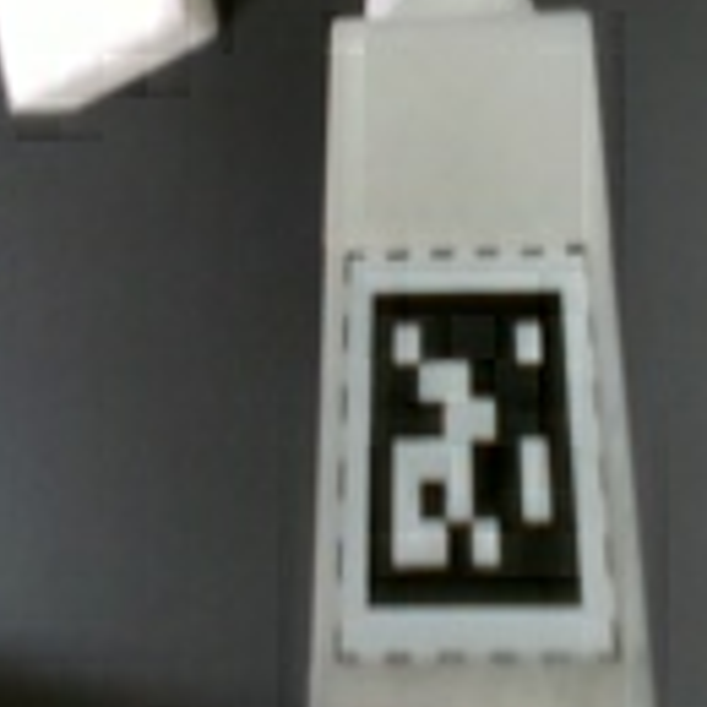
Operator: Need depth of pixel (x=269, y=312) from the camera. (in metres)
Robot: Roughly 0.181m from the viewpoint.
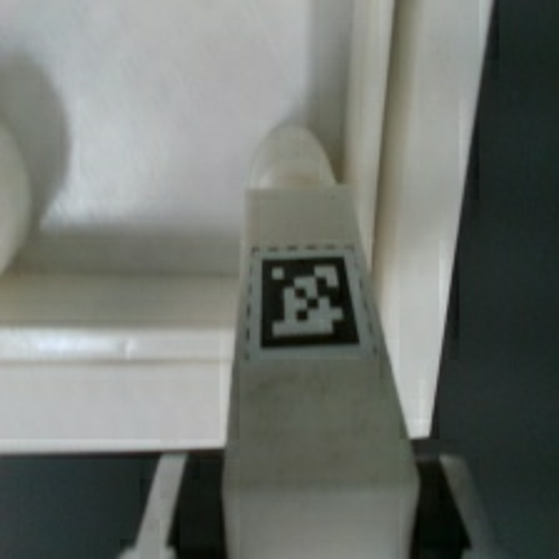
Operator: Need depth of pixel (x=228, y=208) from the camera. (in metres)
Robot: Roughly 0.153m from the viewpoint.
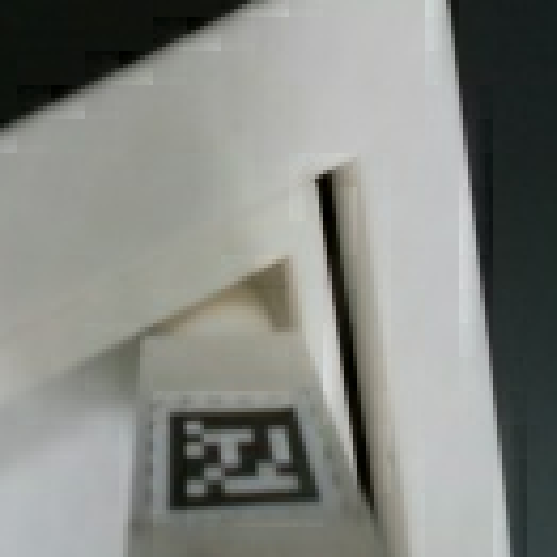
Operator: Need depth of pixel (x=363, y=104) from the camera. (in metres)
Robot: Roughly 0.124m from the viewpoint.
